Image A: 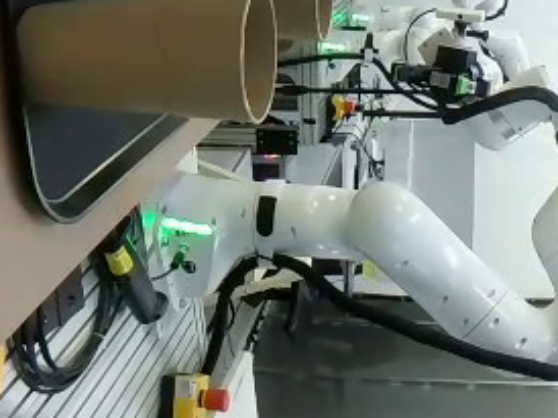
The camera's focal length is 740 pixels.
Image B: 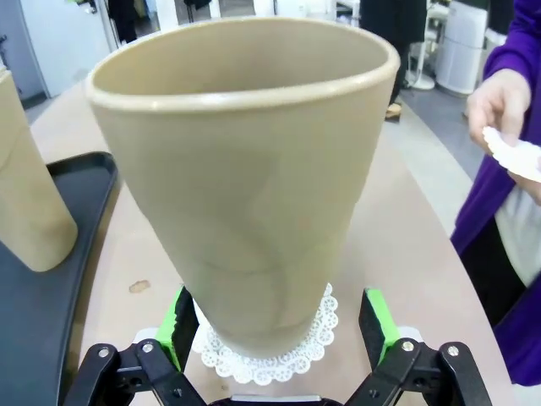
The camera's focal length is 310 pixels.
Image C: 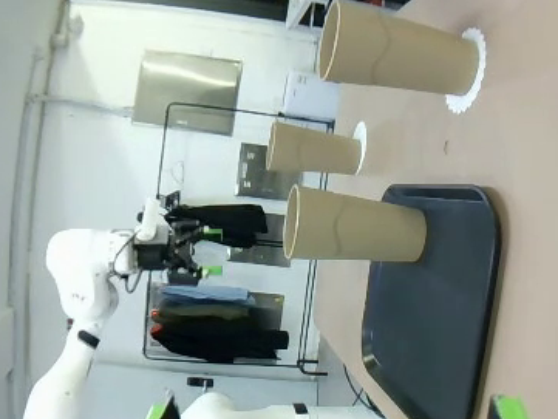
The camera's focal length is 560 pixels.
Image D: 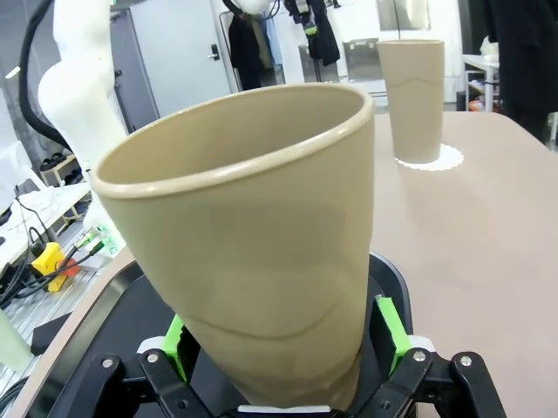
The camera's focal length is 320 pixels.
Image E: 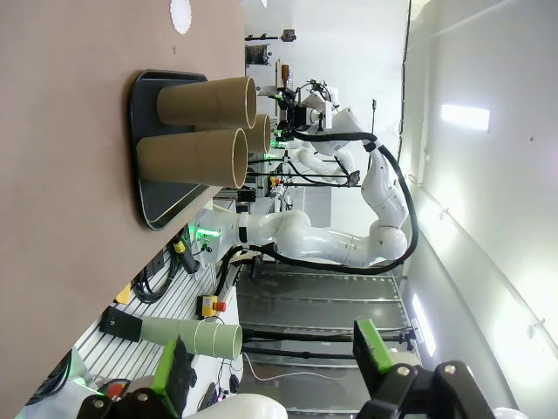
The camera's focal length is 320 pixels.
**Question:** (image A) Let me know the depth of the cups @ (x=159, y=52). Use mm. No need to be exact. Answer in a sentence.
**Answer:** I'd say 408 millimeters.

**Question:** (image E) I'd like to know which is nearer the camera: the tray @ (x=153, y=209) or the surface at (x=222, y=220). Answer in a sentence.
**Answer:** The tray @ (x=153, y=209) is the nearer one.

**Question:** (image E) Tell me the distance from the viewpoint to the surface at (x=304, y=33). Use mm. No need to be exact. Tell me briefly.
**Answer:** Depth: 3624 millimeters.

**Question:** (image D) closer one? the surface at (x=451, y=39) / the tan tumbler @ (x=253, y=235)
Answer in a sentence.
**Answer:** It looks like the tan tumbler @ (x=253, y=235) is nearer.

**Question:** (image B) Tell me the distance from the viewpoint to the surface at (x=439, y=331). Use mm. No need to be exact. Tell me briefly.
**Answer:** About 165 millimeters from the camera.

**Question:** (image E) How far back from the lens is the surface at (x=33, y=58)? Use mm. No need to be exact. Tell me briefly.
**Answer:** Estimated at 215 millimeters.

